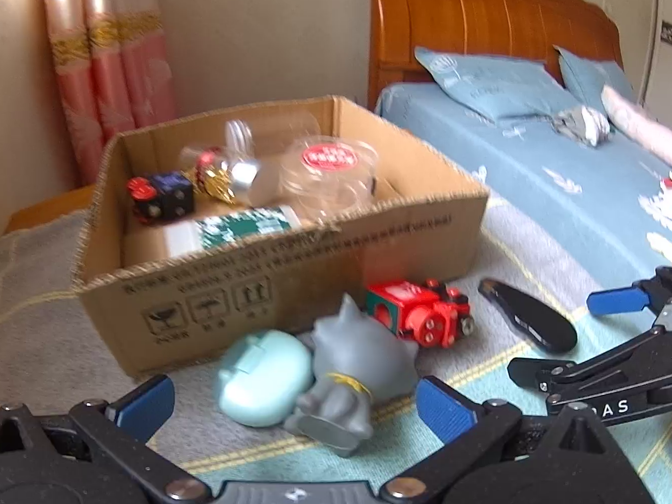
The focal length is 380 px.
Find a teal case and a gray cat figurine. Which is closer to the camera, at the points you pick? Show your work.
Teal case: pixel (262, 380), depth: about 18.9 cm
Gray cat figurine: pixel (345, 380), depth: about 16.8 cm
Comparison: 16.8 < 18.9
Answer: gray cat figurine
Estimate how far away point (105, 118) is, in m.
0.546
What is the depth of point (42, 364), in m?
0.214
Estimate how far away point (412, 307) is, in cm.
20.2
